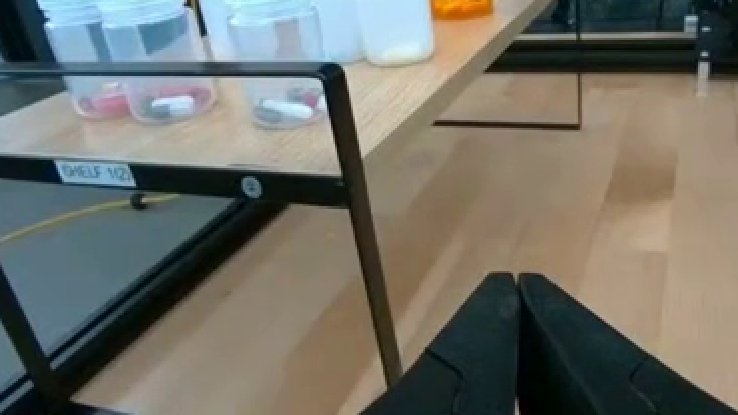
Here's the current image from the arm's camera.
1. Give the depth of pixel (x=676, y=405) relative to the camera.
approximately 6.0 cm
2. between pixel (x=145, y=397) and pixel (x=510, y=155) which is further from camera
pixel (x=510, y=155)
3. What distance is pixel (x=440, y=135) from the camera at?
approximately 60.8 cm
